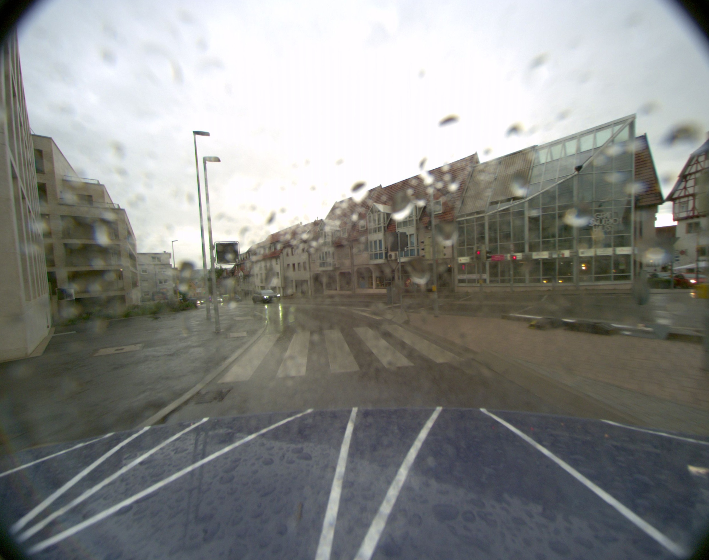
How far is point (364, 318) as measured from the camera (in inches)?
435

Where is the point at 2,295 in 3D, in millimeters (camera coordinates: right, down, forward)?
(-8144, 292, 5732)

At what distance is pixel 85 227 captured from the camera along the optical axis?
2864 centimetres

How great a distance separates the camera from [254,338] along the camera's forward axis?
26.7ft

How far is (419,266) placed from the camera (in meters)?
24.4

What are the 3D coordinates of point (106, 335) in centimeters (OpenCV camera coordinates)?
(-1083, 230, 1081)

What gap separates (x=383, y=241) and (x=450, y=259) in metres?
7.48

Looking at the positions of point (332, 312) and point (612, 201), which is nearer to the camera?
point (332, 312)

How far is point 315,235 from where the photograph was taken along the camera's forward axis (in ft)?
124

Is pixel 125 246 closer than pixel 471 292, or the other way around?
pixel 471 292

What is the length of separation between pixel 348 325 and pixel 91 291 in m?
36.1

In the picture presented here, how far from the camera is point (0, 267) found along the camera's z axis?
5.73 meters

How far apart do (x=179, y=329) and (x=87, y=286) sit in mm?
29194

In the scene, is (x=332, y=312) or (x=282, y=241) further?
(x=282, y=241)

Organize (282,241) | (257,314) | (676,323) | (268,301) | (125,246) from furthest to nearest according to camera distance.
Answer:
(282,241)
(125,246)
(268,301)
(257,314)
(676,323)

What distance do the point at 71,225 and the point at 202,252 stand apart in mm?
28047

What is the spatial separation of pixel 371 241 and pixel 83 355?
2403 centimetres

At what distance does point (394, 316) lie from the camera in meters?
10.0

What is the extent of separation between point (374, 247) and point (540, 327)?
22133mm

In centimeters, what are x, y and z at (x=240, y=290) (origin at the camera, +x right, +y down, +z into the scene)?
(-3556, 245, 7680)

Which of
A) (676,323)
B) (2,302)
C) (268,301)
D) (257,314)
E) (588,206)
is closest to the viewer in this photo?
(2,302)

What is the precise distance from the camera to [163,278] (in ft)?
202

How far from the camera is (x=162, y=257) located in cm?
6178
